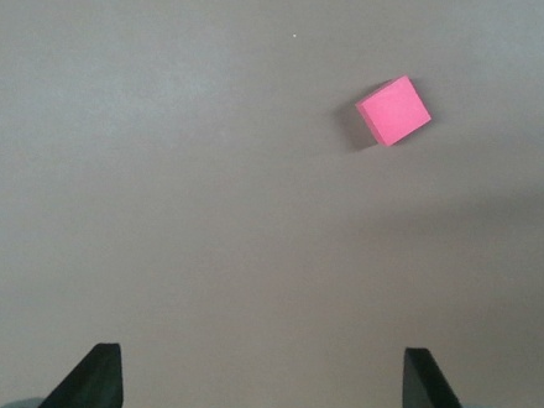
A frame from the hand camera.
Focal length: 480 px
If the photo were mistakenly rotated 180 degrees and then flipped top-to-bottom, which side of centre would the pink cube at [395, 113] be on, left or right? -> left
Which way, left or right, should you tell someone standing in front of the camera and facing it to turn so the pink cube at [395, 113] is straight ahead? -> left
